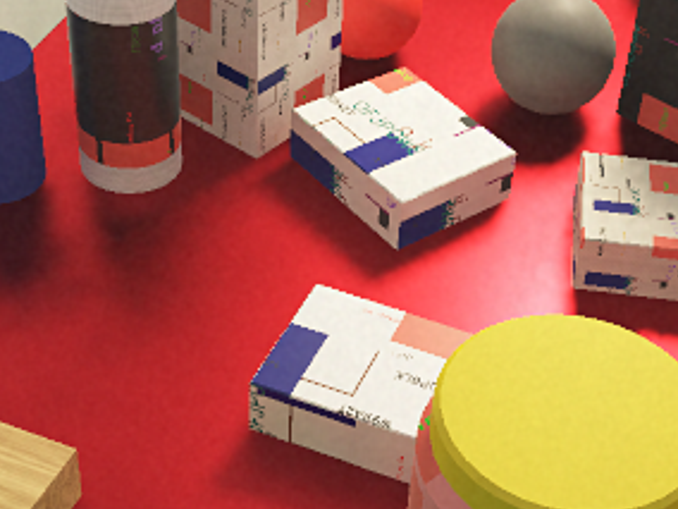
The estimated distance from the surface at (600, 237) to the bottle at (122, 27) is 233 mm.
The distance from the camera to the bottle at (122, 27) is 651 mm.
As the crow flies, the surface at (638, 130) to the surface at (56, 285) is 320 mm.
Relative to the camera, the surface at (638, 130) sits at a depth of 773 mm.
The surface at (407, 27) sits 785 mm from the camera.
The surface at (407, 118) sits 719 mm from the camera.
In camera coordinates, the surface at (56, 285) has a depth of 660 mm.
